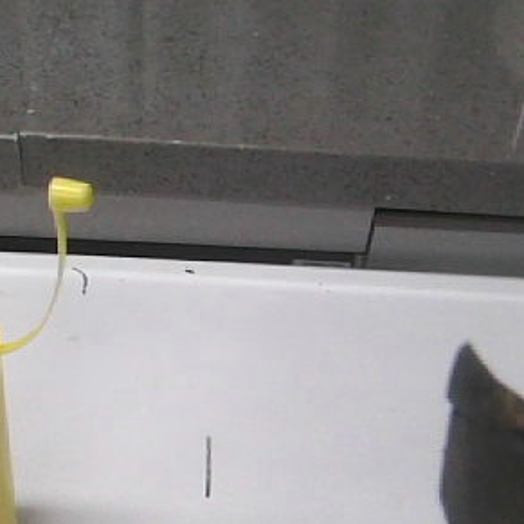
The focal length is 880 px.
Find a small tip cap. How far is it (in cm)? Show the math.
Pixel: (69, 195)
Endpoints: (49, 194), (94, 194)
Apparent size = 94 - 49 = 45 px
True size ≈ 1.3 cm
Depth = focal length * true size / apparent size = 880 * 1.3 / 45 = 25.4 cm
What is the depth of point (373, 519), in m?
0.43
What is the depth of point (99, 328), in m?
0.53
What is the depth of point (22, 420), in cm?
47.0
